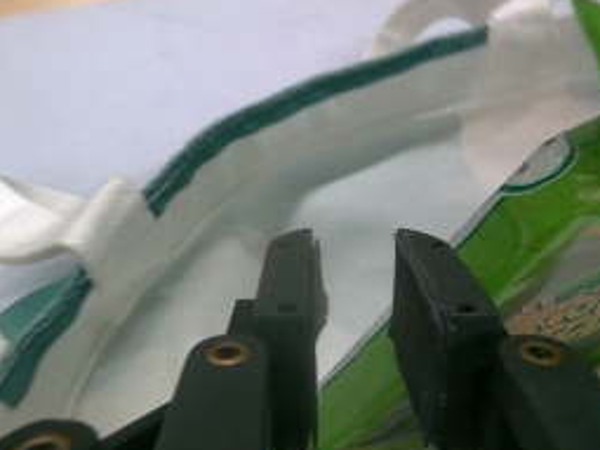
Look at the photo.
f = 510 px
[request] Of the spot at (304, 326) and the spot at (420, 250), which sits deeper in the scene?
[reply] the spot at (420, 250)
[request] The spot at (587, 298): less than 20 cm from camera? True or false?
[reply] true
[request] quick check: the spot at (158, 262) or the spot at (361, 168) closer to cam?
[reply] the spot at (158, 262)
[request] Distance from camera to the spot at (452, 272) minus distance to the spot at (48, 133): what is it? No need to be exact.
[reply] -18 cm
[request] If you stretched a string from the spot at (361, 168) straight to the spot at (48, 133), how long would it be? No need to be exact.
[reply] 17 cm
